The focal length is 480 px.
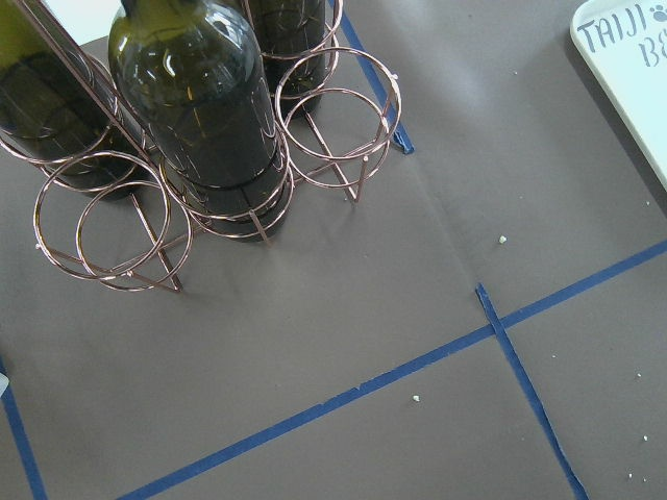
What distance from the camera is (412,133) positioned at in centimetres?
45.9

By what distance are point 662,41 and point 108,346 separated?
606 millimetres

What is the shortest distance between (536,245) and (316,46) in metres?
0.260

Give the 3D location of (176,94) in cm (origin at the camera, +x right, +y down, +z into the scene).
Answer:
(-7.4, -7.4, 22.7)

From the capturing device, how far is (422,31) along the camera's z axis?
481 millimetres

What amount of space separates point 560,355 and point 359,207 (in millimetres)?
220

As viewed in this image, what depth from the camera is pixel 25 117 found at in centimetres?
31.0

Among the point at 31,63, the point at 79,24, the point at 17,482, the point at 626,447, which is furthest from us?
the point at 79,24

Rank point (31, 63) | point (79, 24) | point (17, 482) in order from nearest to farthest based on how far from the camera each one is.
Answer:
point (31, 63) → point (17, 482) → point (79, 24)

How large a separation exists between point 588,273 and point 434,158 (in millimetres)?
175

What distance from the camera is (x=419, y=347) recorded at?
1.378 feet

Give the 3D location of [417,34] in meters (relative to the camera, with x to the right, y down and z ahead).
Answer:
(0.083, -0.216, 0.480)

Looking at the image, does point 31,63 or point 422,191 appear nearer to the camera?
point 31,63

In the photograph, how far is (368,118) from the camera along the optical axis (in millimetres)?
460

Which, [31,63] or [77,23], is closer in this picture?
[31,63]

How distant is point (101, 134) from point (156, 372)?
0.641ft

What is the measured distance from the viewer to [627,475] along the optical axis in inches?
16.04

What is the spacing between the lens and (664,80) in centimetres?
48.1

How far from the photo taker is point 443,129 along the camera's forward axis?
0.461m

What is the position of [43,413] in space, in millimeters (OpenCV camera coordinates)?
(-238, 131, 396)

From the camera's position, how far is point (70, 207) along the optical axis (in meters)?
0.430

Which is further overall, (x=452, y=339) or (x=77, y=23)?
(x=77, y=23)

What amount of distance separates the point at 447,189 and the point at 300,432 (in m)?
0.252
